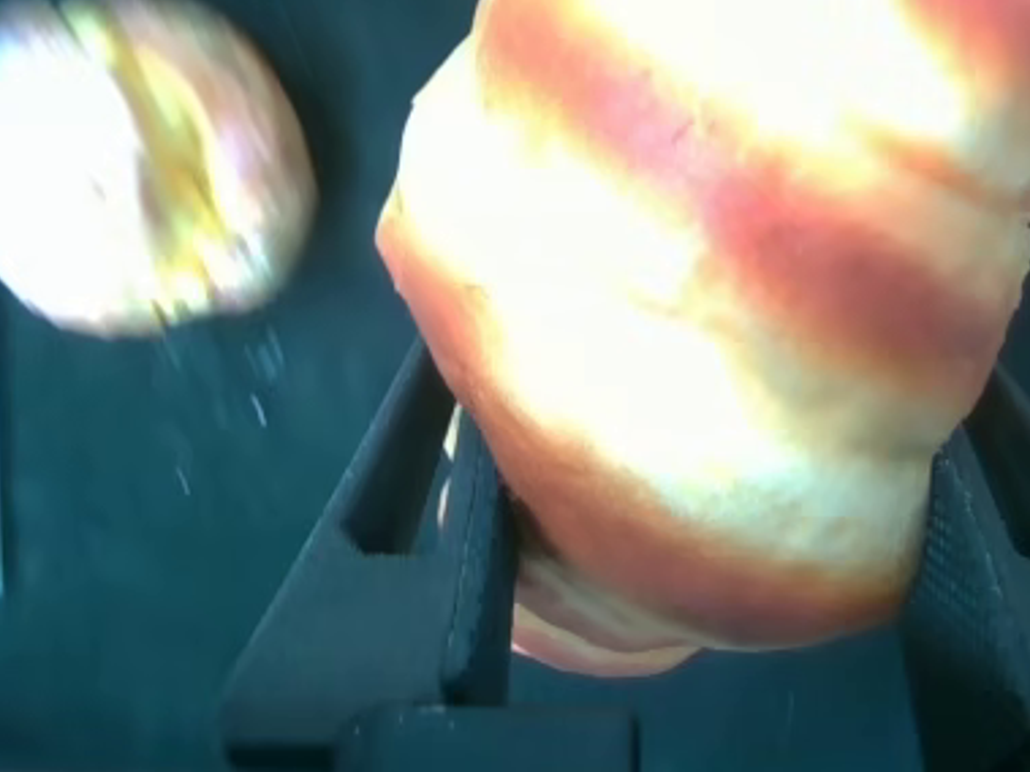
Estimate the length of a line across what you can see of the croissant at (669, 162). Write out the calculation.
Physical span ≈ 5.6 cm
Endpoints: (445, 66), (1014, 311)
Span in pixels = sqrt((1014 - 445)^2 + (311 - 66)^2) = 620 px
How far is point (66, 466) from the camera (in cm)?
27.4
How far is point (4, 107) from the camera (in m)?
0.184
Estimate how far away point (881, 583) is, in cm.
8.3
